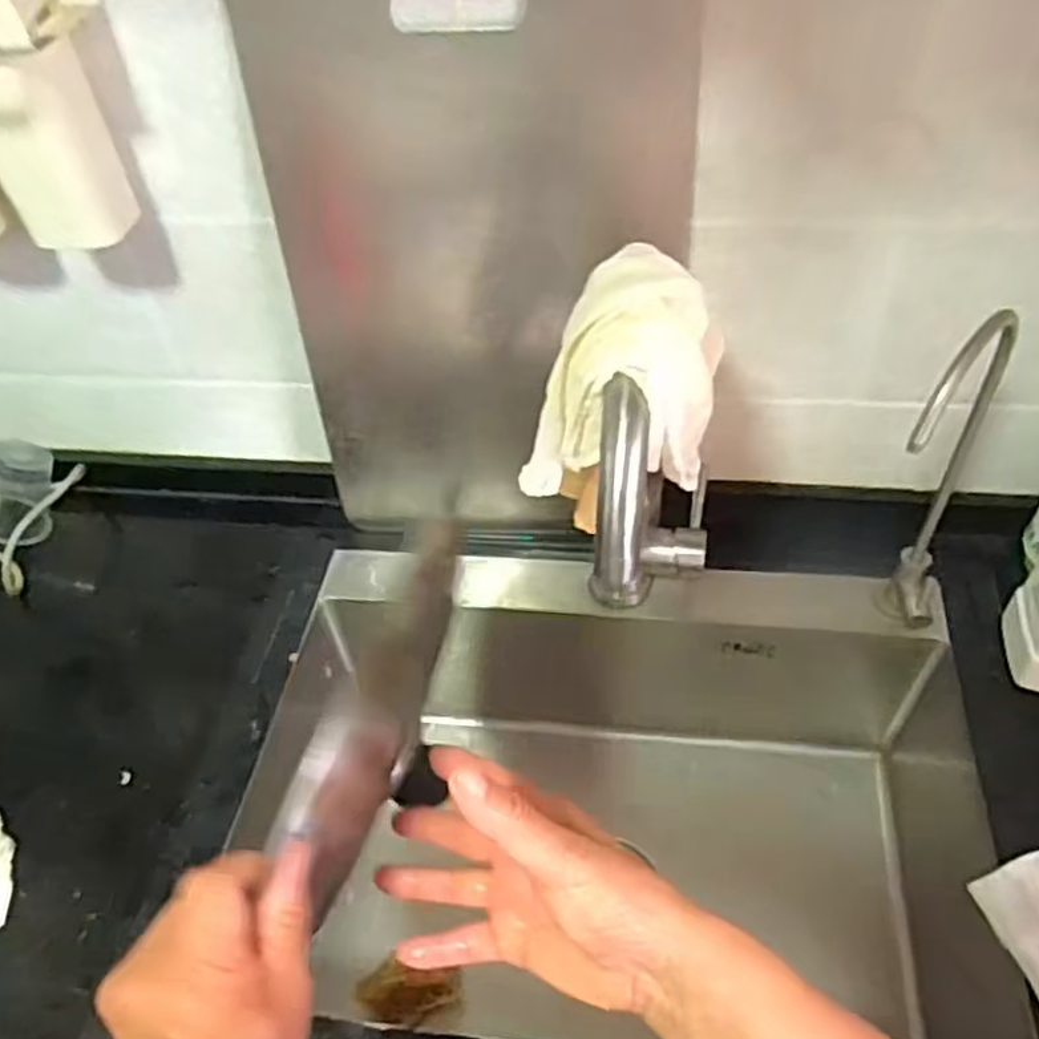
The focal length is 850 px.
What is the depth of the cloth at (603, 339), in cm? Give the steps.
Edges: (634, 243), (559, 495)
Physical size ≈ 14.6 cm
Size in the image = sqrt((634 - 559)^2 + (495 - 243)^2) = 263 px
Distance from the camera = focal length * physical size / size in the image = 850 * 14.6 / 263 = 47.2 cm
